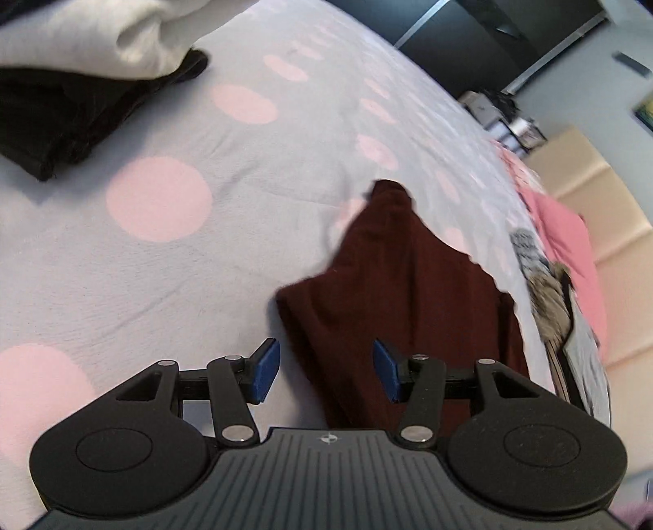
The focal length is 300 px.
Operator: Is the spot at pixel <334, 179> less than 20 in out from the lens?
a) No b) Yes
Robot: b)
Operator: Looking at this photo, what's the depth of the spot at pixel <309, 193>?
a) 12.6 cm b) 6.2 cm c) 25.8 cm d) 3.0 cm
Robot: c)
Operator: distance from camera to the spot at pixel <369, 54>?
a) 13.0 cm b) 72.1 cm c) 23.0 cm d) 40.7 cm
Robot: b)
